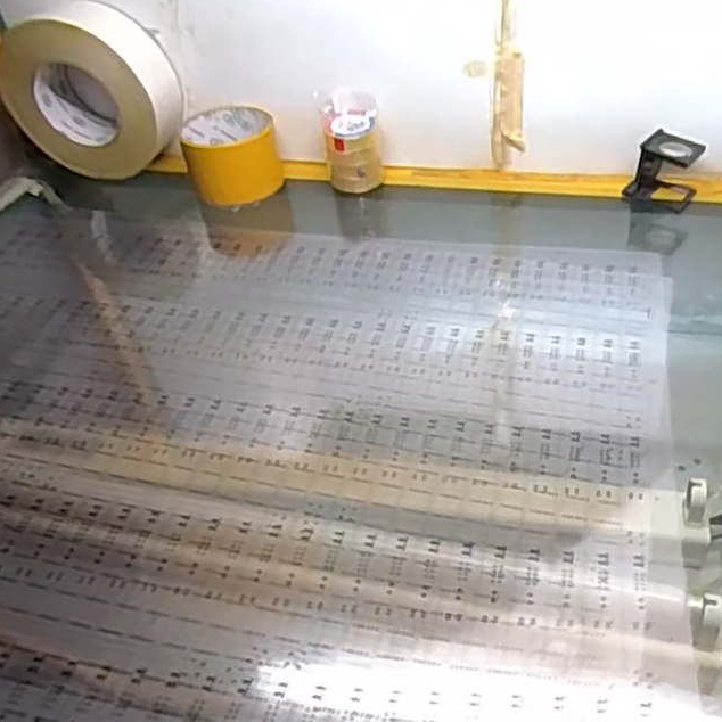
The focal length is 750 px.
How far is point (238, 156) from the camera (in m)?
0.65
